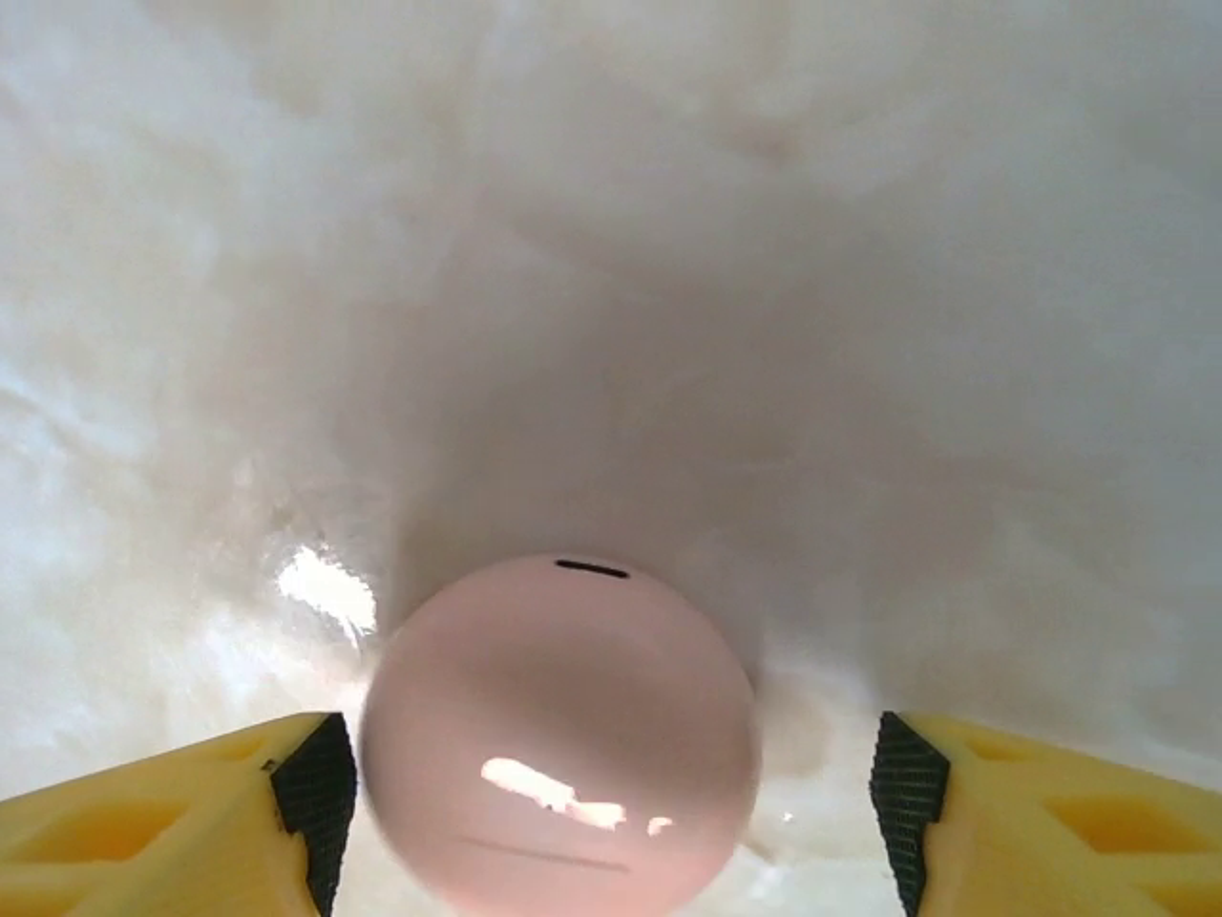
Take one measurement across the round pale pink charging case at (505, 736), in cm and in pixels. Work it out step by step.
True size ≈ 4.7 cm
Edge pixels: (363, 736), (757, 736)
Size in pixels = 757 − 363 = 394 px
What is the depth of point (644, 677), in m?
0.083
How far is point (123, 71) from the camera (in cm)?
9.2
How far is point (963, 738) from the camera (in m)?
0.080
